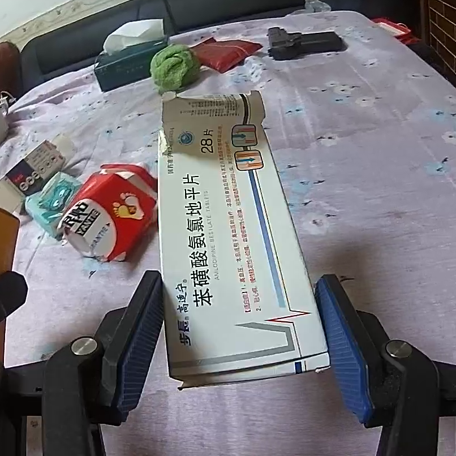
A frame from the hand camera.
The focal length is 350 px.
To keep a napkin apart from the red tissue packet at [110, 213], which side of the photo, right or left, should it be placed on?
right
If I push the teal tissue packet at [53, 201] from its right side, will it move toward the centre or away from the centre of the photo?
away from the centre
